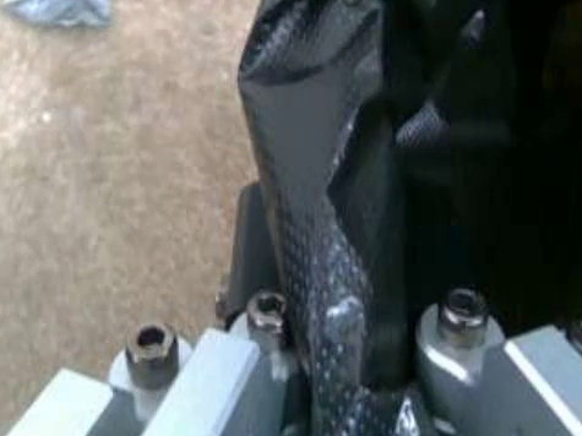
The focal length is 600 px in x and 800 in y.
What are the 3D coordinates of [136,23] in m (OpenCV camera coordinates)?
(-0.092, -0.087, 0.352)

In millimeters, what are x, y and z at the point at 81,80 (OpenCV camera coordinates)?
(-119, -59, 335)

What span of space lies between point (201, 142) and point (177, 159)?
0.016 metres

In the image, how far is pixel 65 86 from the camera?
0.332 metres

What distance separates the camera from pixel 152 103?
1.118 feet

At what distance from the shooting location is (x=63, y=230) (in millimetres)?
312

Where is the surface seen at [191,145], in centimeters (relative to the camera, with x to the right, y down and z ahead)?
(-5.6, -3.1, 34.0)

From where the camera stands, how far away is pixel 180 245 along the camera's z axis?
1.064ft

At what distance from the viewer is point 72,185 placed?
31.9 cm

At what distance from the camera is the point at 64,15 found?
13.41 inches

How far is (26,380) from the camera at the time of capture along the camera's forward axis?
290mm

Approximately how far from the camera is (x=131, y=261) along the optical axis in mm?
316

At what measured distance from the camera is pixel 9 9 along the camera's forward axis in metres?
0.334
